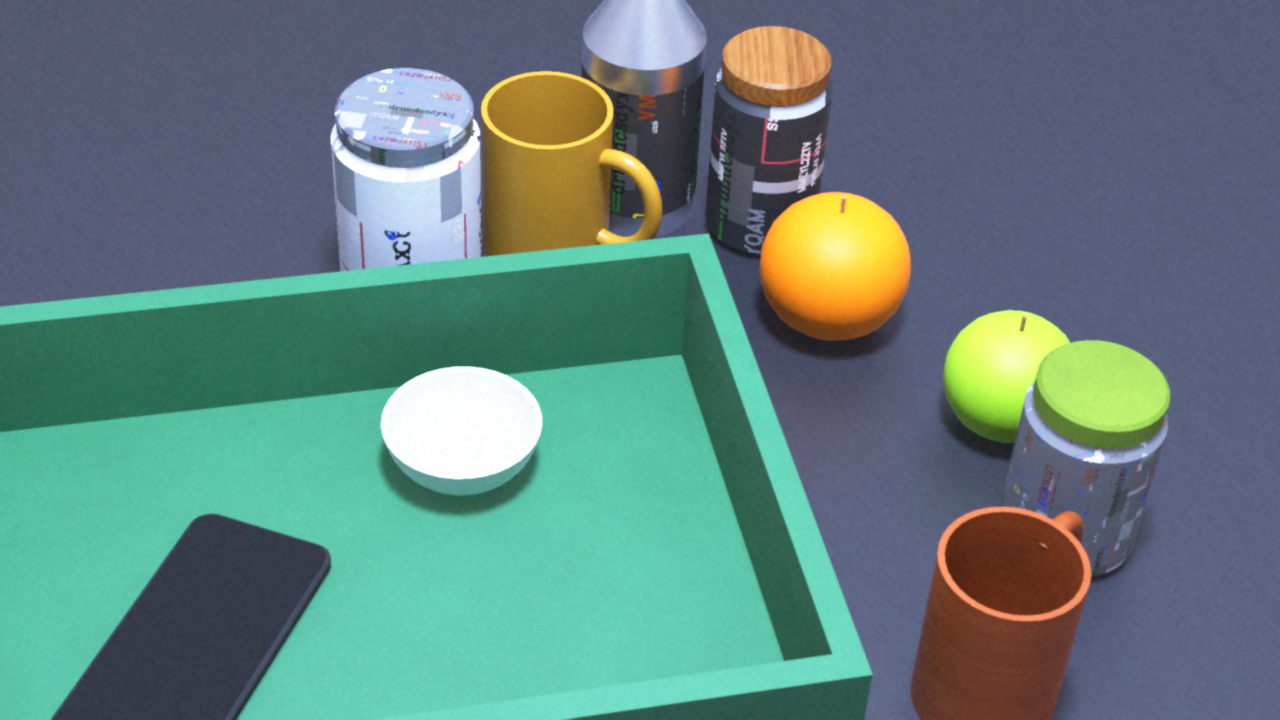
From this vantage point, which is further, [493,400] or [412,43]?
[412,43]

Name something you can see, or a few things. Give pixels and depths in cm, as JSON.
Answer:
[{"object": "bowl", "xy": [461, 429], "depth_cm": 108.0}]

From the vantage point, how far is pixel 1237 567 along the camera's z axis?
41.00 inches

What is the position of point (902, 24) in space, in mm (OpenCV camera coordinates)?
(175, -223, 1391)

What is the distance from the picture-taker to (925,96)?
1331 mm

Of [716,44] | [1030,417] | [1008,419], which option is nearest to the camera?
[1030,417]

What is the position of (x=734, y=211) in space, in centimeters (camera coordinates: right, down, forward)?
(5.4, -8.4, 118.5)

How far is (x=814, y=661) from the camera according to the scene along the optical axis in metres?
0.89

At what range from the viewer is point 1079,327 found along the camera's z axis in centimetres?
117.1

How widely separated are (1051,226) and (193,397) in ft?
1.67

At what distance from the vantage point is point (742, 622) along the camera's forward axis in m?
1.00

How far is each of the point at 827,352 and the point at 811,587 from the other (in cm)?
25.1

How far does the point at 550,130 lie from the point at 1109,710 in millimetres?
452

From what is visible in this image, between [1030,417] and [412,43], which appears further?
[412,43]

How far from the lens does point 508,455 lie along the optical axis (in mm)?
1066

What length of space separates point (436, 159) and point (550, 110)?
0.12 m

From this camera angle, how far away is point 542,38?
136.1cm

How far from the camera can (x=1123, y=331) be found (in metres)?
1.17
